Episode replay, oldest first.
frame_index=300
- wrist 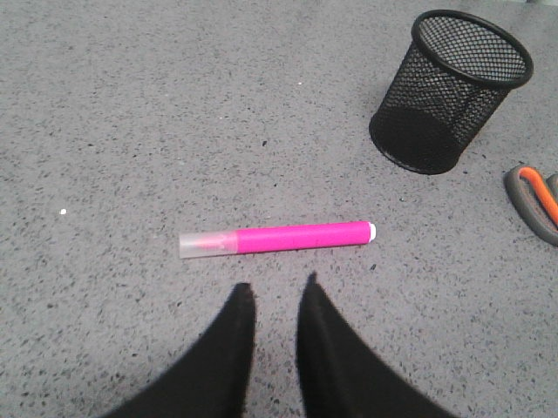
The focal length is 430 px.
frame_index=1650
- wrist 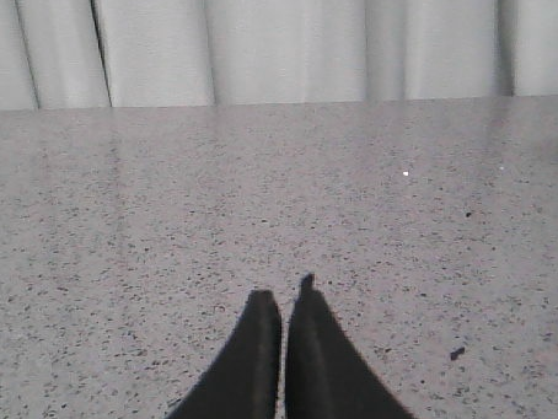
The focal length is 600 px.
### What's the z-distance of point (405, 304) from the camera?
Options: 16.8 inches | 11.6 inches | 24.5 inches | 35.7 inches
11.6 inches

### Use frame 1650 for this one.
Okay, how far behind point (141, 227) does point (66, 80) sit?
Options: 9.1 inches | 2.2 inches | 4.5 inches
9.1 inches

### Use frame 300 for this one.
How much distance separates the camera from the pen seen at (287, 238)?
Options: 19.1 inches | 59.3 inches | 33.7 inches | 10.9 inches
10.9 inches

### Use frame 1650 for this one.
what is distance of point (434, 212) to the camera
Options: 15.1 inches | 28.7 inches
15.1 inches

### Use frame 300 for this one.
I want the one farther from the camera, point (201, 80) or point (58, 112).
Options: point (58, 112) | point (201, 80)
point (201, 80)

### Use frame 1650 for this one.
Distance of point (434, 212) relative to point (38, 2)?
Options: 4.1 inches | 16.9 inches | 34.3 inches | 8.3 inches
16.9 inches

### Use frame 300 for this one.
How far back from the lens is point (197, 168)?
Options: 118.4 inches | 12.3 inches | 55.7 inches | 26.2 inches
12.3 inches

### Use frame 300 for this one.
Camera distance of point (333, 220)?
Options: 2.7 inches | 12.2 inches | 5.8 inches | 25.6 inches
12.2 inches

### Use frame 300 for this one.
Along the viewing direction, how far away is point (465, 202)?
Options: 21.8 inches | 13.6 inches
13.6 inches

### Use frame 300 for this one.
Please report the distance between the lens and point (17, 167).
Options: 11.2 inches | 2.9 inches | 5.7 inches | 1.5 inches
11.2 inches

